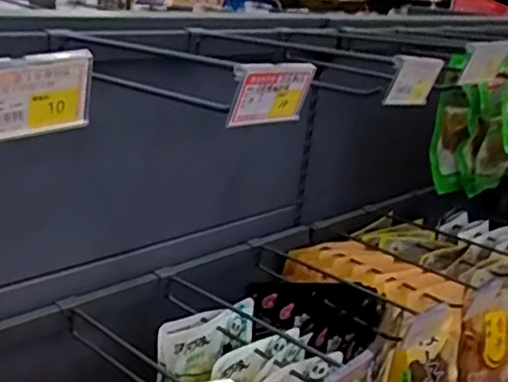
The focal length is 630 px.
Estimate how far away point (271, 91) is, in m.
0.45
